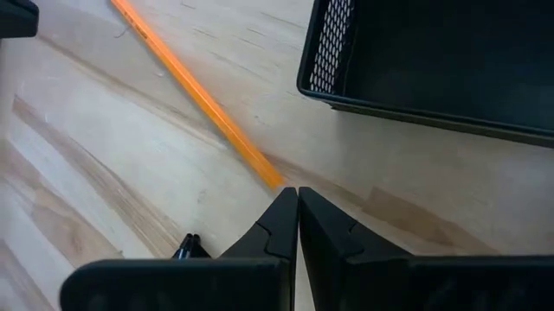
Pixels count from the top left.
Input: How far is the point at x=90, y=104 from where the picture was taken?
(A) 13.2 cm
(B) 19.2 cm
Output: B
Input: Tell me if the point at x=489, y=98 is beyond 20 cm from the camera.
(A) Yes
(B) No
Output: B
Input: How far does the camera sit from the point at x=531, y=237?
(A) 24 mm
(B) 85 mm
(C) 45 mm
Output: B
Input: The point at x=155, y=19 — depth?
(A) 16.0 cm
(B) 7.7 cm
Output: A
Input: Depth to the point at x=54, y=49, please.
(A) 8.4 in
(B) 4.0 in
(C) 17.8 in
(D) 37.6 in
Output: A
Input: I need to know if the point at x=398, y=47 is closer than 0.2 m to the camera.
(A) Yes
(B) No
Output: A
